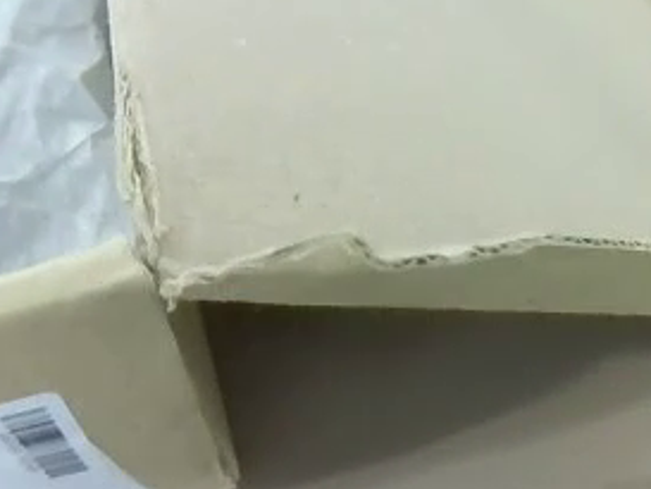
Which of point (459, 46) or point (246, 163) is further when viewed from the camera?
point (459, 46)

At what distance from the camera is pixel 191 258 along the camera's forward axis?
104 mm

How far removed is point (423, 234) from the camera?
131 mm

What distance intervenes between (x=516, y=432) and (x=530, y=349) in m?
0.02

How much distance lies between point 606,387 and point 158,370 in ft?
0.46

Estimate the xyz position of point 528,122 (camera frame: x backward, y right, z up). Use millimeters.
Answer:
(-171, 41, 25)

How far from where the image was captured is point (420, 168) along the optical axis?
140 millimetres

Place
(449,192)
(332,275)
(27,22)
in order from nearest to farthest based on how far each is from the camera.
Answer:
(332,275), (449,192), (27,22)

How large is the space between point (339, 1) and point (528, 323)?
0.11 m

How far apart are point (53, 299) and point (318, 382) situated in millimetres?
125

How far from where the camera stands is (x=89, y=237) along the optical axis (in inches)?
6.90

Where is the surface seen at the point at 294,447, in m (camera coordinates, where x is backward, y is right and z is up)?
(-0.207, -0.008, -0.049)

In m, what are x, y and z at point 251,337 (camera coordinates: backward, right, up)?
(-0.221, -0.019, -0.024)

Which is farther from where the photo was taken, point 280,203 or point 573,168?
point 573,168

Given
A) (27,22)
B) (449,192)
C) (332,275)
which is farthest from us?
(27,22)

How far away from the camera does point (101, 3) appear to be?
0.663ft

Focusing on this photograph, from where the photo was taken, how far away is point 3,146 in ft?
0.58

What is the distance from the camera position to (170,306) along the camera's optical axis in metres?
0.10

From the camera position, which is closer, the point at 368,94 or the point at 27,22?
the point at 368,94

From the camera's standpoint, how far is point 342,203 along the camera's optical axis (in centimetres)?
12.5

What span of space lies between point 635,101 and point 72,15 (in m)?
0.14

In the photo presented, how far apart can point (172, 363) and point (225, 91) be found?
0.04 metres

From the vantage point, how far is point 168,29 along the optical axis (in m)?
0.12
